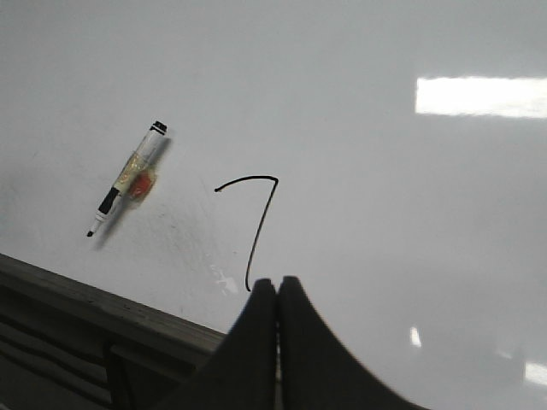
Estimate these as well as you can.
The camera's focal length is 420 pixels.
> Does pixel [467, 194] lie farther from the camera than pixel [207, 61]?
No.
> farther from camera: pixel [79, 135] than pixel [470, 130]?
Yes.
> Is pixel [476, 56] more distant from the camera than 200 mm?
Yes.
> Depth reading at pixel [391, 312]? Answer in mm. A rough figure will do.
312 mm.
> how far is it pixel [79, 135] to pixel [207, 61]
Answer in mm. A rough figure will do.
176 mm.
